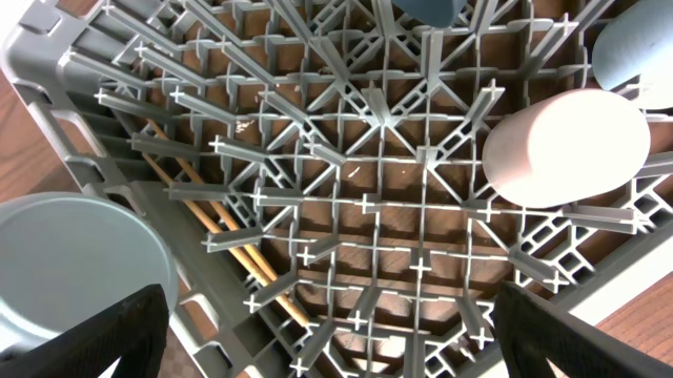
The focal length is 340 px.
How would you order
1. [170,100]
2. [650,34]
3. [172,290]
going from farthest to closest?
[170,100] > [650,34] > [172,290]

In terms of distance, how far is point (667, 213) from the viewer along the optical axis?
0.246 meters

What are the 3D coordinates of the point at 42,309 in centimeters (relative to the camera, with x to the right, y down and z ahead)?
(-12.2, 5.1, 14.2)

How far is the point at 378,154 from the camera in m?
0.301

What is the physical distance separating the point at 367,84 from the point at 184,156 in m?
0.186

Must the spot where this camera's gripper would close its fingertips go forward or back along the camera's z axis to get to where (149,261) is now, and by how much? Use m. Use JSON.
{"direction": "forward", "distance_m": 0.084}

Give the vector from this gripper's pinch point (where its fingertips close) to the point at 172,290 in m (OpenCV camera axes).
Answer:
(-0.085, 0.020, 0.086)

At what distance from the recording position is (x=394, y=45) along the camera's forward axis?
0.980 feet

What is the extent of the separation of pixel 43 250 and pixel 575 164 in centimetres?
26.6

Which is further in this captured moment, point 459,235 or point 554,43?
point 459,235

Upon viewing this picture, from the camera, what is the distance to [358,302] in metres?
0.245

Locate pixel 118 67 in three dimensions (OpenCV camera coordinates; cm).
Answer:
(-22.2, -12.4, 35.0)

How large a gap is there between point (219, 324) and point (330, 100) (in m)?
0.214

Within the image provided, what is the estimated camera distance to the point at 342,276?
313mm

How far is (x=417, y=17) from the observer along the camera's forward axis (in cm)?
22.1

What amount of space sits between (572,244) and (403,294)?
0.134 metres

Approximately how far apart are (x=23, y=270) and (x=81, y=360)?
0.130m

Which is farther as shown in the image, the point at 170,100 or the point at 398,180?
the point at 170,100

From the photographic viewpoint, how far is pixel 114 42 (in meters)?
0.354

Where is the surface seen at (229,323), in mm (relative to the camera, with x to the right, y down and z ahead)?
(-84, 112, 278)

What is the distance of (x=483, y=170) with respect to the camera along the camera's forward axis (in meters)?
0.273

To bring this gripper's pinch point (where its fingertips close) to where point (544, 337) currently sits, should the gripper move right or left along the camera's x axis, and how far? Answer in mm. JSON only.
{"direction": "right", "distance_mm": 46}

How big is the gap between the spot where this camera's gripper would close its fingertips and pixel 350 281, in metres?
0.222

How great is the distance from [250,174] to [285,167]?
3.8cm

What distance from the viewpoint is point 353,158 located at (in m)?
0.299

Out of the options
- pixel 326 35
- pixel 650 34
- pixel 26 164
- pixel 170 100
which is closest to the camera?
pixel 650 34

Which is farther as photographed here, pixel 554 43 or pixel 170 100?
pixel 170 100
